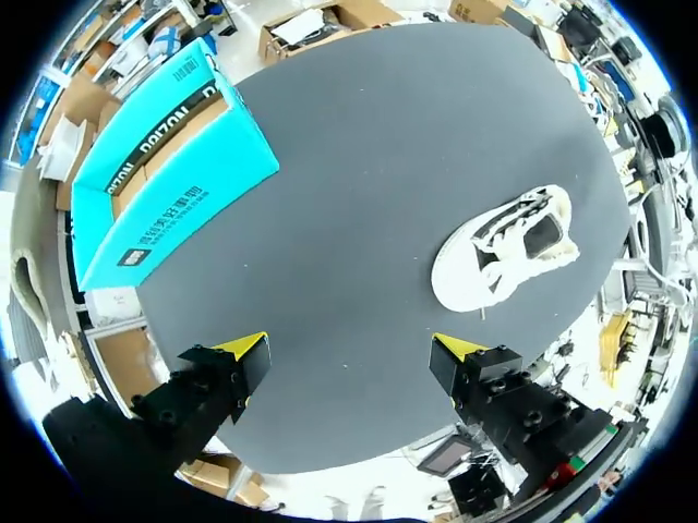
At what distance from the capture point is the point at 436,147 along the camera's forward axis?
28.0 centimetres

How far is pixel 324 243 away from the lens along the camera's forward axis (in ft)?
0.924

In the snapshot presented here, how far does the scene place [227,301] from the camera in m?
0.283

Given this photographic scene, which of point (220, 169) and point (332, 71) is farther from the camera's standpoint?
point (332, 71)

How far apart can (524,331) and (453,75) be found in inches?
17.53

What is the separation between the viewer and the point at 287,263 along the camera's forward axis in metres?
0.282

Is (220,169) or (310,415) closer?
(220,169)

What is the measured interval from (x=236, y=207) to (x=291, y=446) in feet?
1.279

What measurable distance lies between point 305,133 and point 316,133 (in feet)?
0.051

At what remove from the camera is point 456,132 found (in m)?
0.280

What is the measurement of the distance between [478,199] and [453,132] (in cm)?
10.7

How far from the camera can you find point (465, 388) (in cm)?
6.8

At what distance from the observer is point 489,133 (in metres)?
0.278

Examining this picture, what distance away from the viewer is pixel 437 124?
281 millimetres

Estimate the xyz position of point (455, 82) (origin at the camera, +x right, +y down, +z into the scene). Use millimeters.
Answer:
(178, -297, 281)

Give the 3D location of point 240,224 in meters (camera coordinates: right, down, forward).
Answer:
(-0.150, -0.041, 0.286)
